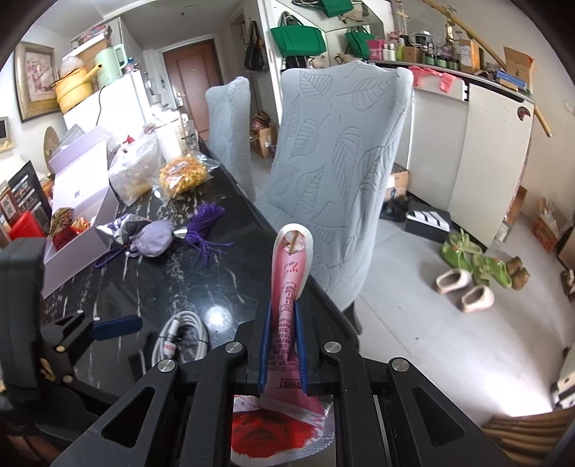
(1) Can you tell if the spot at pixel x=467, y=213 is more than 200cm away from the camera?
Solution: No.
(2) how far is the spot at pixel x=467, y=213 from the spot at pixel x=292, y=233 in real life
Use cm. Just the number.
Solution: 144.4
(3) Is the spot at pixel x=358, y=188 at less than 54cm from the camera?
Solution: Yes.
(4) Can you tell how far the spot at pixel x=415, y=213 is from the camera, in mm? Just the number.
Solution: 1166
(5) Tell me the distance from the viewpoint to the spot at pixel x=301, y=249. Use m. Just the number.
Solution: 0.137
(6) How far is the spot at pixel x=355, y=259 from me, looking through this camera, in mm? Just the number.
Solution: 472
